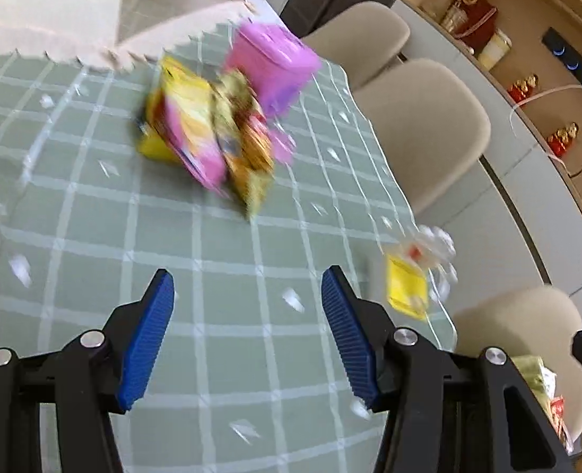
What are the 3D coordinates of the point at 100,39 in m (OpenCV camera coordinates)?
(-0.204, -0.213, 0.262)

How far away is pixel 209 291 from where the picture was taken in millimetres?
221

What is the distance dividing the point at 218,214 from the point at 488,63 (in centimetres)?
130.5

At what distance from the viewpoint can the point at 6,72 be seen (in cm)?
19.6

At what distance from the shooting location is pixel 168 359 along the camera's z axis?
182 millimetres

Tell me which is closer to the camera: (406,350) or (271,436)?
(406,350)

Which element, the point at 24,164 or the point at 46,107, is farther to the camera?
the point at 46,107

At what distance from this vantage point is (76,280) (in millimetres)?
172

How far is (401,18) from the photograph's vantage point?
0.997 m

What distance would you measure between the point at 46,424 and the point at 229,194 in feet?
0.743

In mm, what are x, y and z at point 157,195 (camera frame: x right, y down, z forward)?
(-102, -31, 235)

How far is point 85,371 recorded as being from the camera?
6.0cm

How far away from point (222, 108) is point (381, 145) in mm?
759

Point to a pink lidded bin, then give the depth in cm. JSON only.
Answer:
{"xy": [271, 62], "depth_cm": 27.3}

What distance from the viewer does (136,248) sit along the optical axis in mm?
206

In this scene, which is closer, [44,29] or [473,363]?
[473,363]

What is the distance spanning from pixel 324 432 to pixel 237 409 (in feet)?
0.232

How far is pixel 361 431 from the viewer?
8.77 inches
